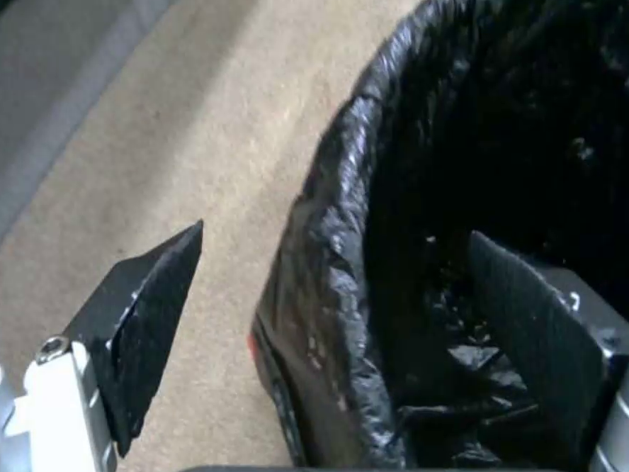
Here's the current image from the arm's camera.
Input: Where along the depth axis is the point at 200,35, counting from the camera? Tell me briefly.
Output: 21.2 inches.
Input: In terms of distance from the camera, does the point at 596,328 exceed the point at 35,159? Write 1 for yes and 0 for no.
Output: 0
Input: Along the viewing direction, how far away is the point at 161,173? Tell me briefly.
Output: Around 17.5 inches.
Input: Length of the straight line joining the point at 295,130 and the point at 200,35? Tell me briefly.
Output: 7.9 inches
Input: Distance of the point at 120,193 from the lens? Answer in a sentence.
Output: Its depth is about 17.0 inches.
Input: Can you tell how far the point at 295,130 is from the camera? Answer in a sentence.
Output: The camera is 19.2 inches from the point at 295,130.
